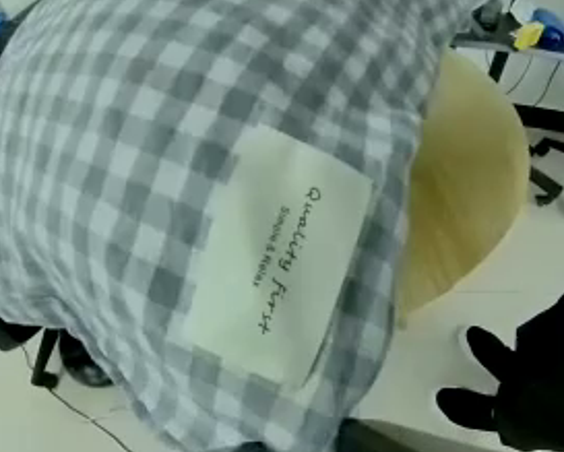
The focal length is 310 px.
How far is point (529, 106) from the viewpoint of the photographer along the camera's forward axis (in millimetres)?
1232

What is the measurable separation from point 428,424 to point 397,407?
107 millimetres

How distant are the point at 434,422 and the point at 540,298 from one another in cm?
58.1

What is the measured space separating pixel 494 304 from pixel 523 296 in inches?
4.81

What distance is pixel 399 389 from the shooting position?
0.814 m

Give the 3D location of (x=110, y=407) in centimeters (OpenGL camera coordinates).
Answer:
(-56.9, -57.2, -83.9)

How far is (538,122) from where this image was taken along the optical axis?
4.174ft

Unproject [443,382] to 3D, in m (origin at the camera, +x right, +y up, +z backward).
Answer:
(0.488, -0.463, -0.795)

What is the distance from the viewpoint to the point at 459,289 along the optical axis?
95.0 cm

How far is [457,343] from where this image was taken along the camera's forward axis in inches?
33.53

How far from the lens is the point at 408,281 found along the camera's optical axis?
0.226m

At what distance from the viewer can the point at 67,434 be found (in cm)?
80.0

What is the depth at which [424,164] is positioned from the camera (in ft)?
0.976

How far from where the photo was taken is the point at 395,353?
873mm

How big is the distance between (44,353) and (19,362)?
0.293 metres

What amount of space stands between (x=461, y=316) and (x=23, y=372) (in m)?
1.646

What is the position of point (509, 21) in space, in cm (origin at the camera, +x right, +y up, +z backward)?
(60.1, 58.4, -67.6)

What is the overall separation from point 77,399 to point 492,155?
1279 mm
